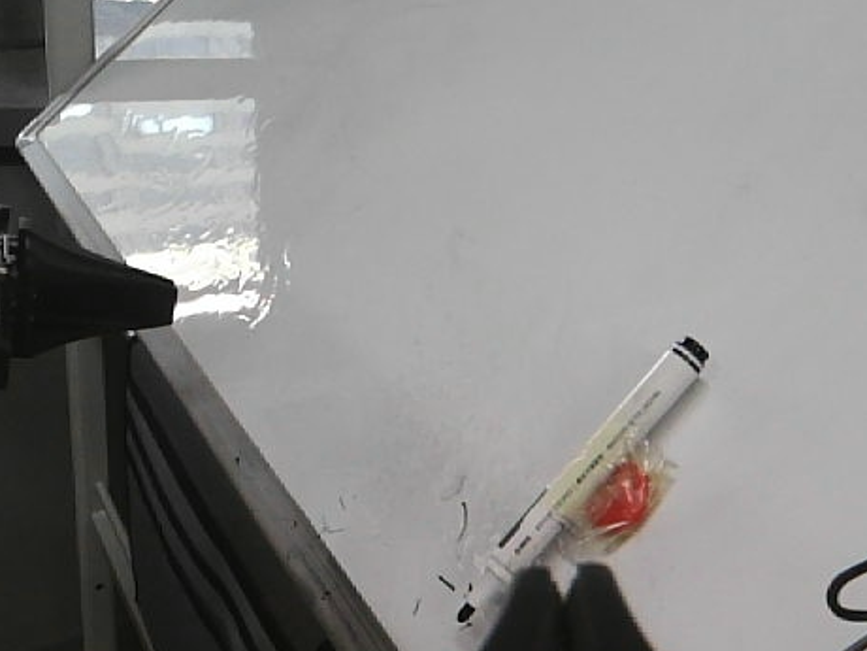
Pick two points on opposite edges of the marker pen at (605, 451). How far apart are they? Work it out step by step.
True size ≈ 14.2 cm
Opposite edges: (458, 619), (700, 344)
Apparent size = √((700 - 458)² + (619 - 344)²) = 366 px
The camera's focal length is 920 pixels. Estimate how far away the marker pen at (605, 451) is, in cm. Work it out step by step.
Depth = focal length · true size / apparent size = 920 · 14.2 / 366 = 35.7 cm
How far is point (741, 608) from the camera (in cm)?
31.1
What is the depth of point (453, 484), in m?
0.399
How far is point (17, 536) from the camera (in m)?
1.053
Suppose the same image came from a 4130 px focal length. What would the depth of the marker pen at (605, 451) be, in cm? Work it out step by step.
Depth = focal length · true size / apparent size = 4130 · 14.2 / 366 = 160.2 cm
